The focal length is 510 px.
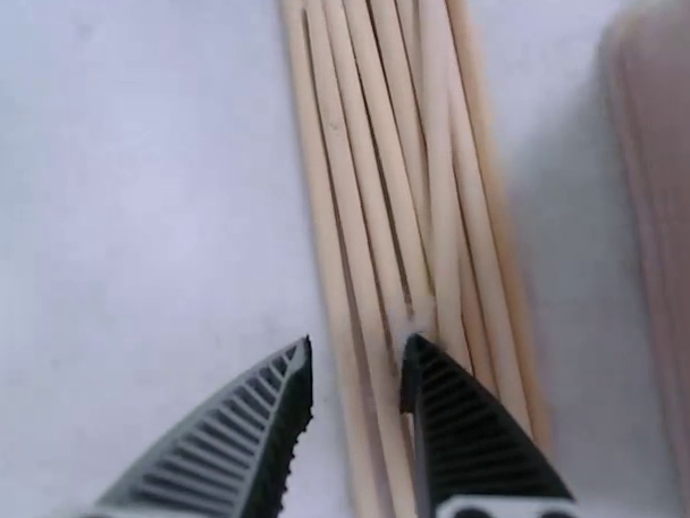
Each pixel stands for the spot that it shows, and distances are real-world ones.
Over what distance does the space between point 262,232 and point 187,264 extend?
0.022 m

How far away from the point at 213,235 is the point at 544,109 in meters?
0.091

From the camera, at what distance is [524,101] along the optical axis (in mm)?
130

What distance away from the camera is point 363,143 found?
5.17 inches

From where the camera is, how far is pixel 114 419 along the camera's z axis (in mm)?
140

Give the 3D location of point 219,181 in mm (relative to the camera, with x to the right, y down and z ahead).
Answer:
(-34, -21, 137)

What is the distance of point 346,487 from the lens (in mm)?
136

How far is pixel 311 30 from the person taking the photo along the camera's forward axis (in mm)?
132

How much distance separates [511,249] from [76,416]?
0.125m

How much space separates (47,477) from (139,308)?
55mm

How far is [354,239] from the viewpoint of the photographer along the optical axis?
0.132 meters

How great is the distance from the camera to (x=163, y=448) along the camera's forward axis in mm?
92

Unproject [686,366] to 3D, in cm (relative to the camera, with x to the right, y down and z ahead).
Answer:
(8.0, 2.5, 12.1)

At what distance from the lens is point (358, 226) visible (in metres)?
0.132

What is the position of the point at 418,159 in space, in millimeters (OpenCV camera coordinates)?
(19, -25, 131)

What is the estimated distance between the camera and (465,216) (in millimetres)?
130

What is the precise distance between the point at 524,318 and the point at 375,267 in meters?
0.040

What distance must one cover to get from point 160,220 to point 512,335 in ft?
0.318
